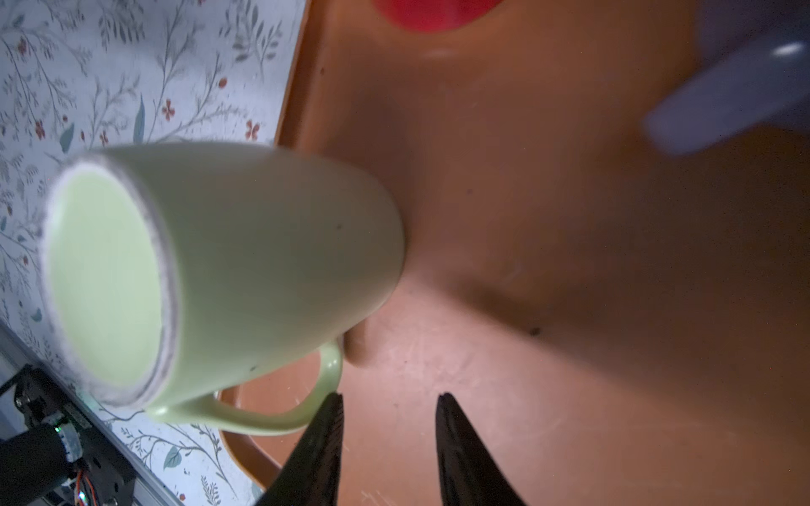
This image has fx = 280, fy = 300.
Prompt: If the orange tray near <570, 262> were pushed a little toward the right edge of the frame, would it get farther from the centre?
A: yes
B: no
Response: A

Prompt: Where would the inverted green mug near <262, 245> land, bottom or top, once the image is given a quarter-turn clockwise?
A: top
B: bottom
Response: A

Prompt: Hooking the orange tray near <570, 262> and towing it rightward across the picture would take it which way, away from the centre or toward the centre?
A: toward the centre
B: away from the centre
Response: B

